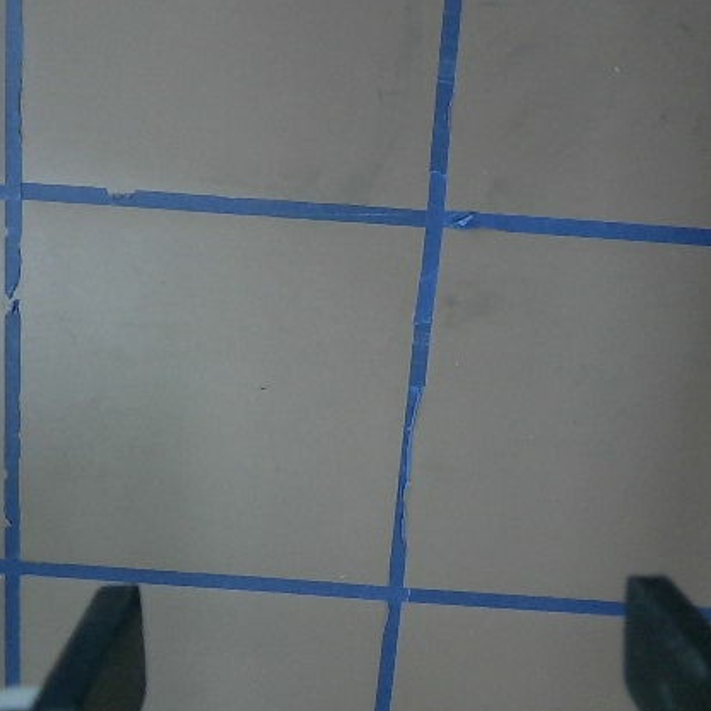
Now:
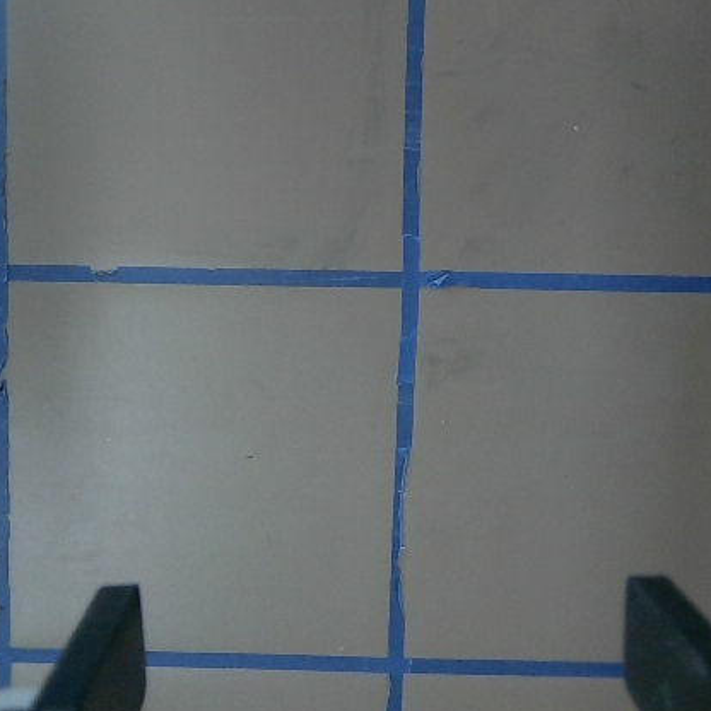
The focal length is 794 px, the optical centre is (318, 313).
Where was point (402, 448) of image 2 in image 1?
[415, 387]
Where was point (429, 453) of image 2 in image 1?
[441, 394]
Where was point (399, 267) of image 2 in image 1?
[423, 205]
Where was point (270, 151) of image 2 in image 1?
[298, 77]
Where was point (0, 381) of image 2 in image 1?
[13, 301]
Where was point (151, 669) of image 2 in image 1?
[154, 586]
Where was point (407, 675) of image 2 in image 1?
[405, 604]
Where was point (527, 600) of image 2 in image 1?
[527, 539]
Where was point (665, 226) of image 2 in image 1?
[698, 177]
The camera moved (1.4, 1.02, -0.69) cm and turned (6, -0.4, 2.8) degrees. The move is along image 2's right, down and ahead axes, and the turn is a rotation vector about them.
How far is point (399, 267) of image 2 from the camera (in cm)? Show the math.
Same point in image 1: (423, 205)
Lens distortion: small
With the camera's turn undone = (423, 205) rotated by (-6, 0.4, -2.8) degrees = (424, 284)
Parallax in x = 424 - 399 = 25 px
Pixels from centre = 424 - 318 = 106 px
Depth = (focal length * move right - pixels from centre * move ahead) / parallax = (794 * 1.4 - 106 * (-0.69)) / 25 = (1111.6 - (-73.14)) / 25 = 1184.74 / 25 = 47.4 cm
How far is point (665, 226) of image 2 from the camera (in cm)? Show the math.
Same point in image 1: (698, 177)
Lens distortion: small
With the camera's turn undone = (698, 177) rotated by (-6, 0.4, -2.8) degrees = (695, 243)
Parallax in x = 695 - 665 = 30 px
Pixels from centre = 695 - 318 = 377 px
Depth = (focal length * move right - pixels from centre * move ahead) / parallax = (794 * 1.4 - 377 * (-0.69)) / 30 = (1111.6 - (-260.13)) / 30 = 1371.73 / 30 = 45.7 cm
